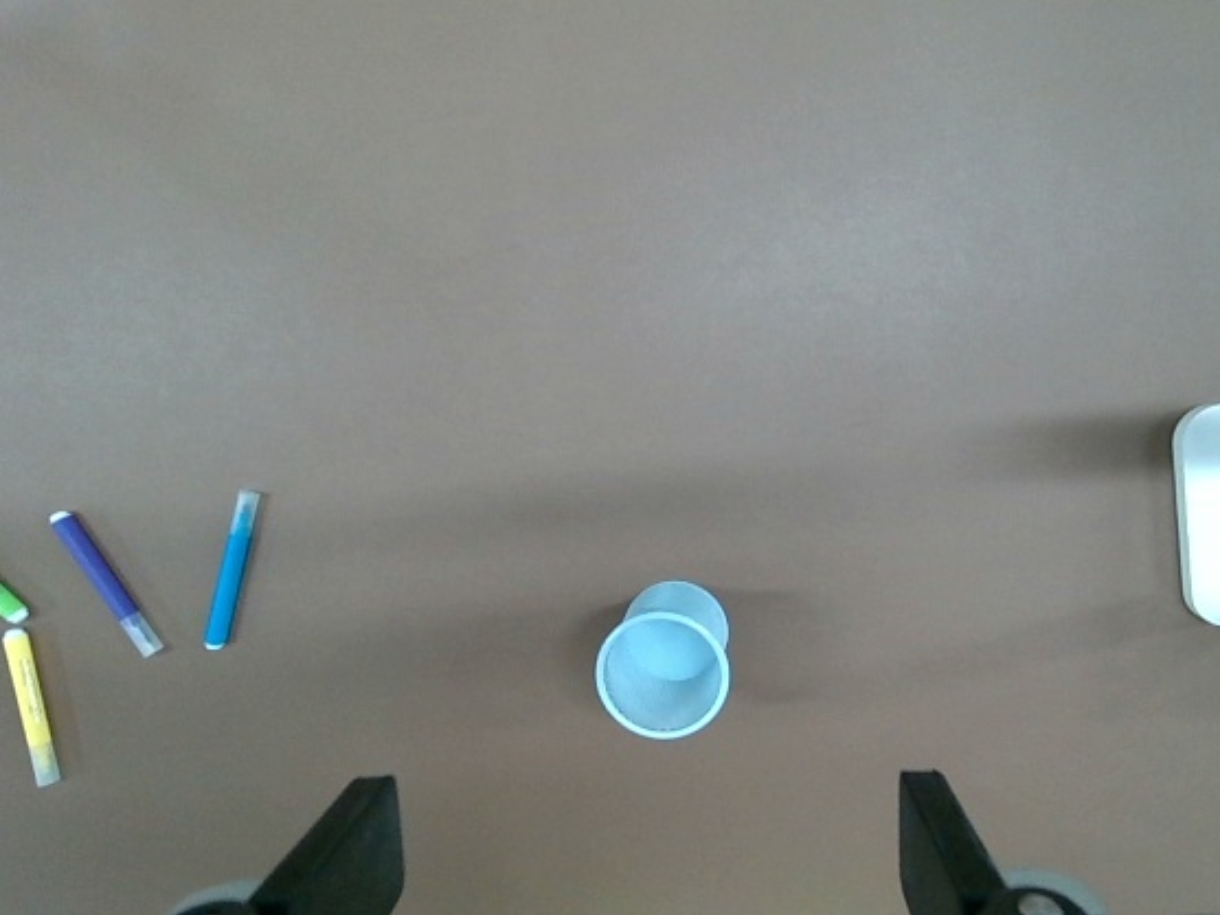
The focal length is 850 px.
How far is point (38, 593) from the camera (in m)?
0.683
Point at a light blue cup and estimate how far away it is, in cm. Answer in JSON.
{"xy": [661, 668], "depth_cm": 62.7}
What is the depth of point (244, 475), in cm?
66.2
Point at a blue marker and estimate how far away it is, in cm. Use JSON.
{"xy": [71, 529], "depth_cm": 66.3}
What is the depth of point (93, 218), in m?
0.637
